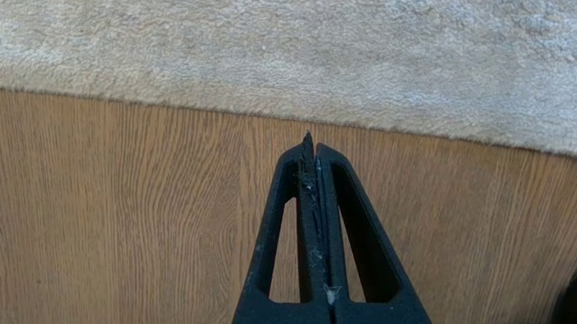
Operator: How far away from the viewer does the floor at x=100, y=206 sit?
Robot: roughly 50.0 cm
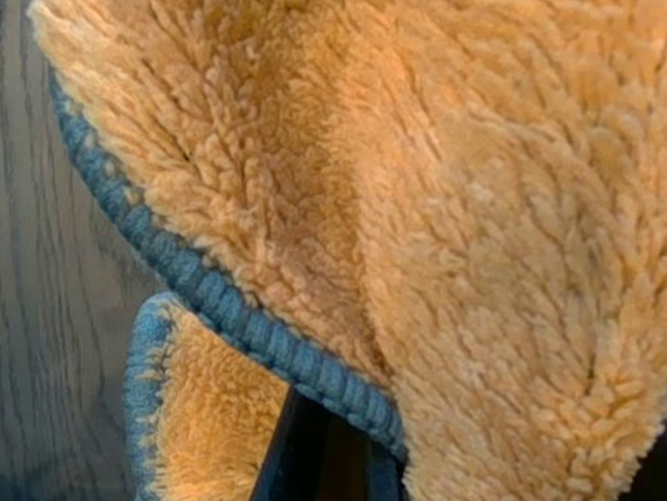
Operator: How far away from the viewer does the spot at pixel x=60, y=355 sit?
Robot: roughly 49.8 cm
